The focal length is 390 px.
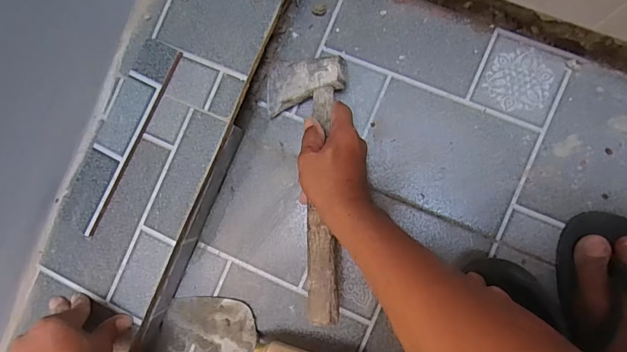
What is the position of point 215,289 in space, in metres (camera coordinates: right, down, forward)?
(-0.129, 0.150, 0.512)

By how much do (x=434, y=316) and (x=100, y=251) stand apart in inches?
15.44

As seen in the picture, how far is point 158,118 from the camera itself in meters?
0.473

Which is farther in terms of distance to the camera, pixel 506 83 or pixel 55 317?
pixel 506 83

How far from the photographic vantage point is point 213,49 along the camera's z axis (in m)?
0.472

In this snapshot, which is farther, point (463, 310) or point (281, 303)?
point (281, 303)

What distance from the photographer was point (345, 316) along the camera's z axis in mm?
491

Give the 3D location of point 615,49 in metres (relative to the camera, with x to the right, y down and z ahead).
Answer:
(0.353, -0.148, 0.454)

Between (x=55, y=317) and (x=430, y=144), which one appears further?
(x=430, y=144)

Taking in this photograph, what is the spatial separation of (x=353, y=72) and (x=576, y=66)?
0.894 ft

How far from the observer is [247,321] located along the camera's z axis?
1.628 ft

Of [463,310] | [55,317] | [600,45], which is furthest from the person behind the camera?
[600,45]

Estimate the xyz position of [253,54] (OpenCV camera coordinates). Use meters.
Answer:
(-0.072, -0.146, 0.465)

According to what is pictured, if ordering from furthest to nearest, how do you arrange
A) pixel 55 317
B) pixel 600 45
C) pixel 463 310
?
1. pixel 600 45
2. pixel 55 317
3. pixel 463 310

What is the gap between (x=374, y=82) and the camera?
0.505 m

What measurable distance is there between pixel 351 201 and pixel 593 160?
1.032 ft

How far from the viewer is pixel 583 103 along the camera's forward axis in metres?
0.473

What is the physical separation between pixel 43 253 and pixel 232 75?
323mm

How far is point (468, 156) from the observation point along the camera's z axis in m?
0.488

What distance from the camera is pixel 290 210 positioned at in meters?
0.508

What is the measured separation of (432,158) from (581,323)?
244 millimetres

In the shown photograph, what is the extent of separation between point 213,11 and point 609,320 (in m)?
0.569

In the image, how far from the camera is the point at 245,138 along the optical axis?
1.712ft
